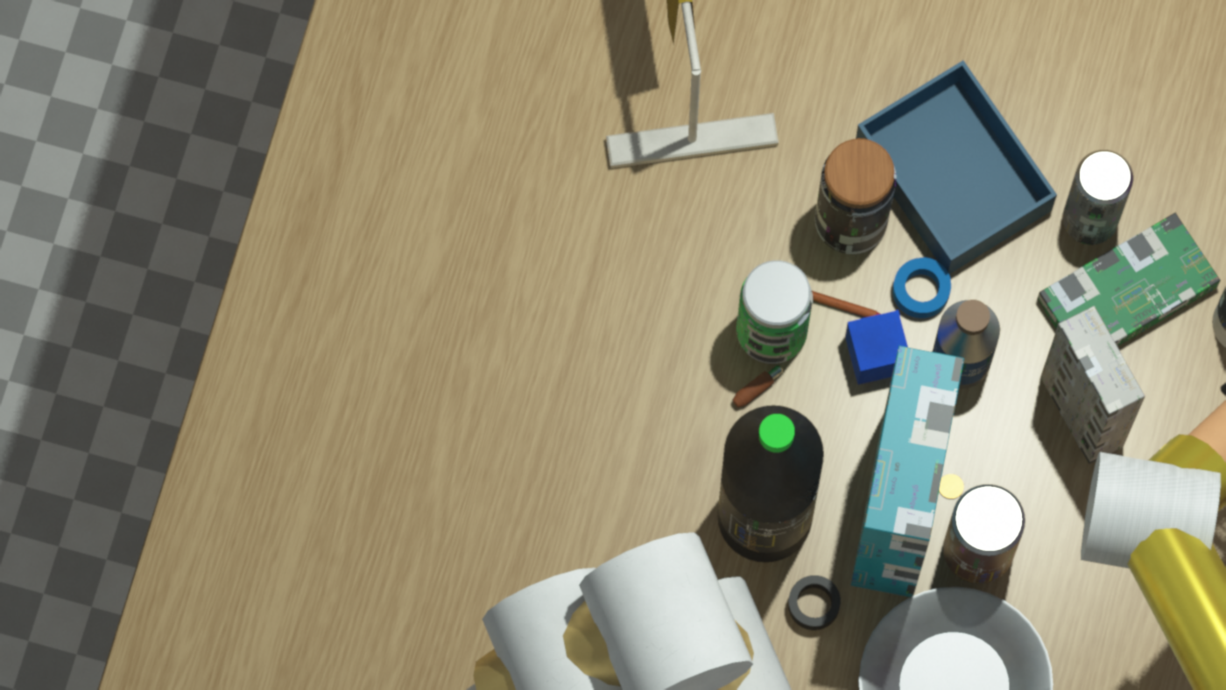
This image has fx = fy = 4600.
Seen from the camera, the box at (1135, 281) lies at a depth of 4.3 metres.
The photo places the block at (875, 345) at a depth of 4.2 metres.
From the viewpoint of this photo, the plug at (757, 386) is 4.3 metres away.
Relative to the camera, the point at (85, 72) is deeper than the point at (465, 648) by 0.9 metres.
From the lens, the point at (562, 590) is about 3.8 metres away.
